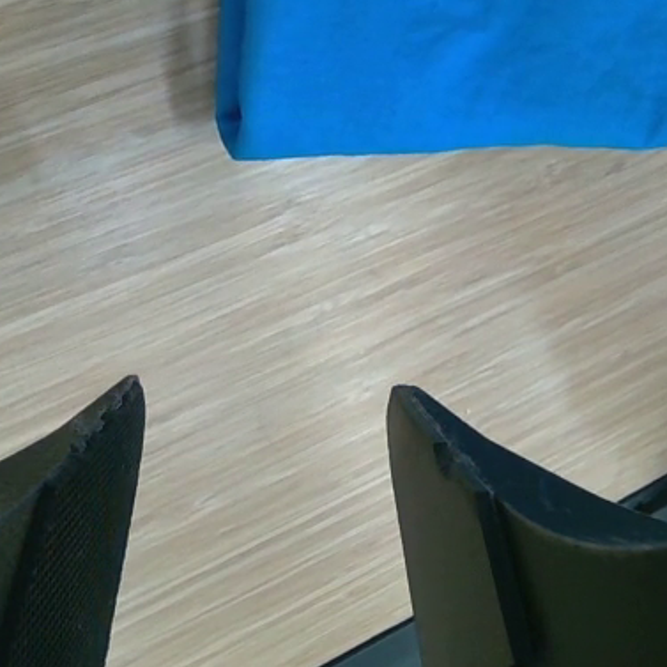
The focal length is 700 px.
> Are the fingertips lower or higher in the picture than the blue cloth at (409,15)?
lower
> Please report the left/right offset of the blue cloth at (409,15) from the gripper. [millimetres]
36 right
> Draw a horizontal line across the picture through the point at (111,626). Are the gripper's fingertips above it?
yes
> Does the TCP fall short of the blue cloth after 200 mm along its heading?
no
